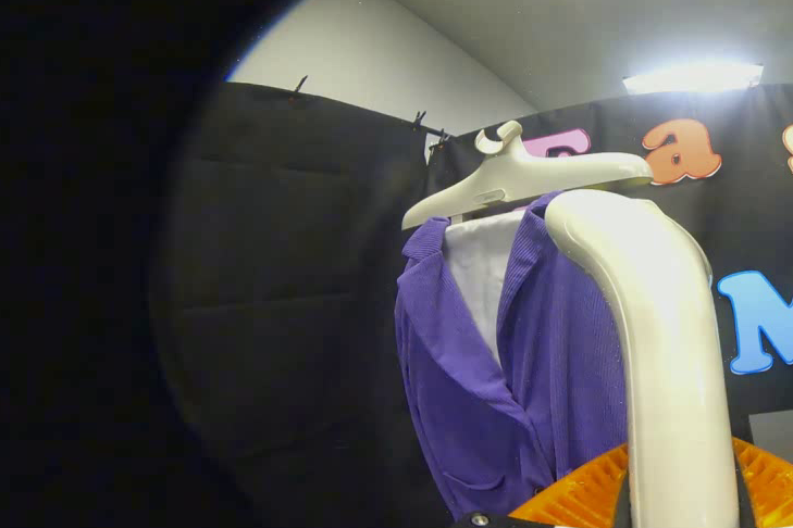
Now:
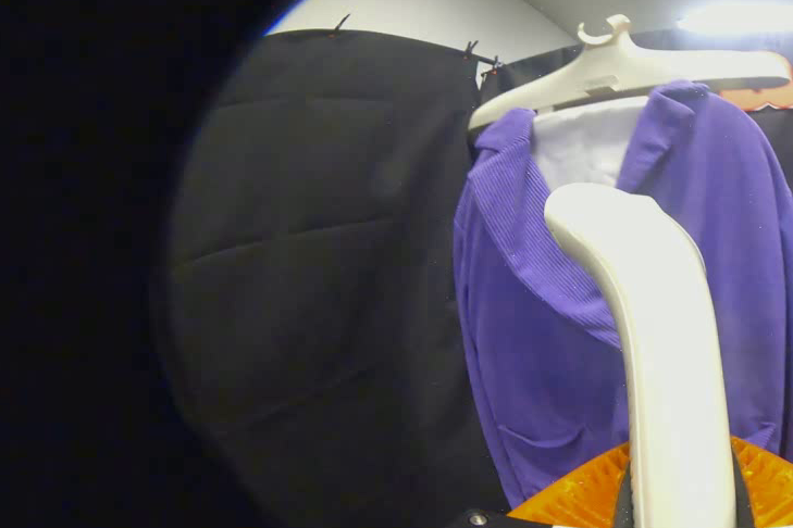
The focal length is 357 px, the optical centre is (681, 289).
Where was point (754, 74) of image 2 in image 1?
[616, 179]
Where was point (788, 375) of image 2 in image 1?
hidden
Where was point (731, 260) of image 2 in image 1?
[588, 349]
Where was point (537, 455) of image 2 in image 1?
[475, 496]
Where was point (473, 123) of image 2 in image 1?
[406, 223]
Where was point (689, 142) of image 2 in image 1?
[552, 254]
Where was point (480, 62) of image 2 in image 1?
[428, 134]
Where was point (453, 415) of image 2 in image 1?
[417, 468]
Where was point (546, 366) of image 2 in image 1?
[468, 428]
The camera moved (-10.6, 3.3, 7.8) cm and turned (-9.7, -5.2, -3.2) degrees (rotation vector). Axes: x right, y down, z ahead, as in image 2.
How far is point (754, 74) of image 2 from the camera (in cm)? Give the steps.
In image 1: (616, 179)
Lens distortion: too large to triangulate
Depth by eye ≈ 29.4 cm
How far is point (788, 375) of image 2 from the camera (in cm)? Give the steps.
In image 1: hidden, so can't triangulate
Depth by eye ≈ 30.7 cm
